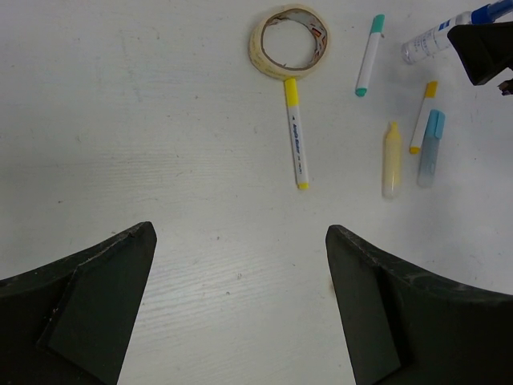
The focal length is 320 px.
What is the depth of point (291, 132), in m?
0.35
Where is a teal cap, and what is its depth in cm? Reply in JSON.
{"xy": [378, 22], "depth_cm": 41.8}
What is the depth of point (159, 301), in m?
0.28
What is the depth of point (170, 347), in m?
0.28
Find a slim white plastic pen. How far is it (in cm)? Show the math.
Location: (291, 87)
Endpoints: (290, 79), (303, 189)
Span in the image = √((303 − 290)² + (189 − 79)²) = 111 px
Actual span ≈ 12.2 cm
Distance = focal length × actual span / span in the image = 320 × 12.2 / 111 = 35.2 cm
